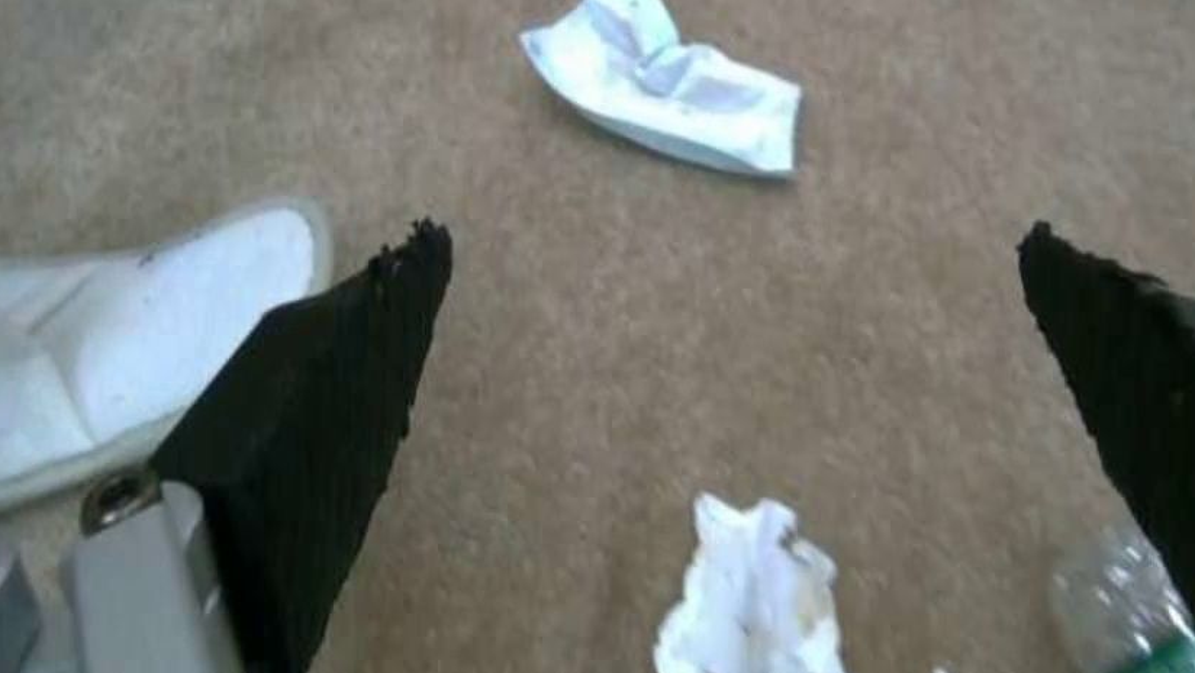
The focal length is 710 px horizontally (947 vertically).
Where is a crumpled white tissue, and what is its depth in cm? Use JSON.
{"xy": [754, 618], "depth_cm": 27.3}
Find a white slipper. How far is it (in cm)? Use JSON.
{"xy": [145, 325], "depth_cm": 28.4}
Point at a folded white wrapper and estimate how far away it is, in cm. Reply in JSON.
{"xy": [667, 73], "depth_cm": 38.9}
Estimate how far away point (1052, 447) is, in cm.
32.6
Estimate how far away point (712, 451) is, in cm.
31.6
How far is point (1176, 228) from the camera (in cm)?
39.5
